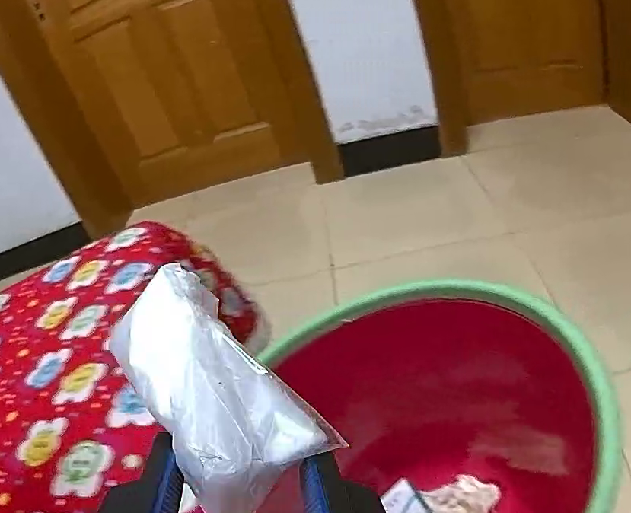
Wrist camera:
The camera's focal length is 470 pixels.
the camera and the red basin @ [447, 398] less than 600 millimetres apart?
Yes.
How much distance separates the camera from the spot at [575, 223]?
About 46.1 inches.
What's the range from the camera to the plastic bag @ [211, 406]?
About 4.1 inches.
